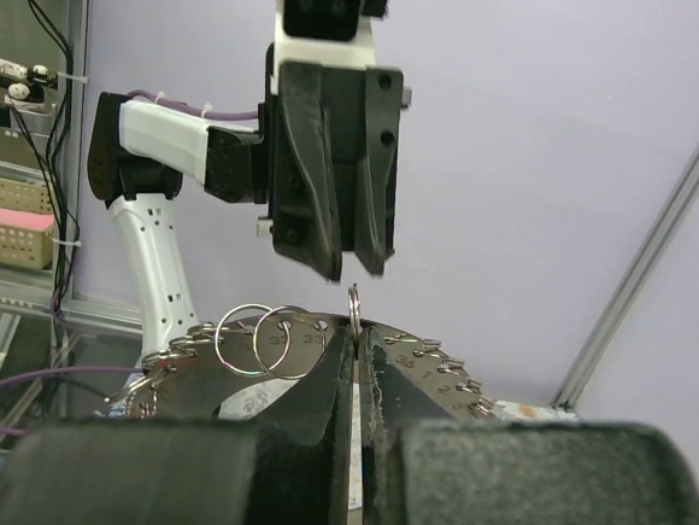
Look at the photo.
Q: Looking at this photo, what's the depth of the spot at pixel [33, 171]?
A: 121.0 cm, roughly.
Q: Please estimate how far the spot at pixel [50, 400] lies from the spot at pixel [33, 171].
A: Estimated: 81.7 cm.
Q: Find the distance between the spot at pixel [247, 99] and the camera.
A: Depth: 72.7 cm.
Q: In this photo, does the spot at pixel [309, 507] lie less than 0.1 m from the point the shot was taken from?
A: Yes
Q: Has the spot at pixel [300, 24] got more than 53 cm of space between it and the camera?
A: No
